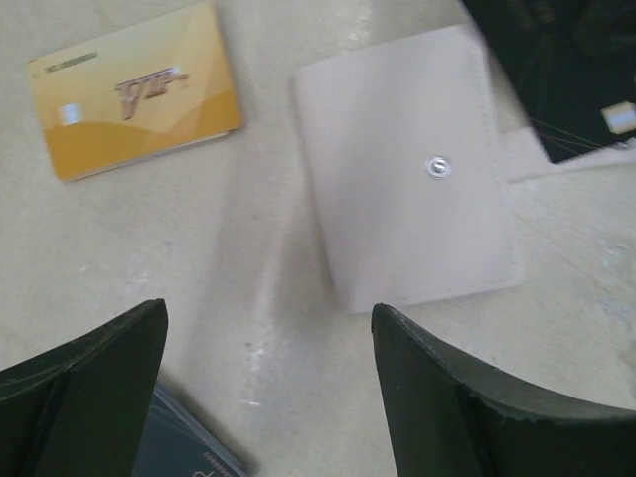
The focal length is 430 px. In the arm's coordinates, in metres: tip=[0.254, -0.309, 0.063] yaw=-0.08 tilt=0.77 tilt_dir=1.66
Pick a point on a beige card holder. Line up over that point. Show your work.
Beige card holder: at (394, 99)
Where the gripper would land: (290, 285)
Offset right in the image ≈ 0.044 m
Offset up in the image ≈ 0.080 m
Image right, in the arm's axes = (cos(yaw), sin(yaw)) = (cos(-0.08), sin(-0.08)) = (0.997, -0.080)
Image up, in the arm's axes = (-sin(yaw), cos(yaw)) = (0.080, 0.997)
Move = offset right × image right + offset up × image up = 0.044 × (0.997, -0.080) + 0.080 × (0.080, 0.997) = (0.050, 0.076) m
New position = tip + move = (0.254, -0.309) + (0.050, 0.076) = (0.304, -0.233) m
Distance to move = √(0.050² + 0.076²) = 0.091 m
Already lined up (within 0.02 m)? 0.091 ≥ 0.02, so no
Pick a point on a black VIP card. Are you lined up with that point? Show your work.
Black VIP card: at (601, 99)
Where the gripper would land: (290, 285)
Offset right in the image ≈ 0.118 m
Offset up in the image ≈ 0.077 m
Image right, in the arm's axes = (cos(yaw), sin(yaw)) = (cos(-0.08), sin(-0.08)) = (0.997, -0.080)
Image up, in the arm's axes = (-sin(yaw), cos(yaw)) = (0.080, 0.997)
Move = offset right × image right + offset up × image up = 0.118 × (0.997, -0.080) + 0.077 × (0.080, 0.997) = (0.124, 0.067) m
New position = tip + move = (0.254, -0.309) + (0.124, 0.067) = (0.378, -0.242) m
Distance to move = √(0.124² + 0.067²) = 0.141 m
Lined up (within 0.02 m)? 0.141 ≥ 0.02, so no
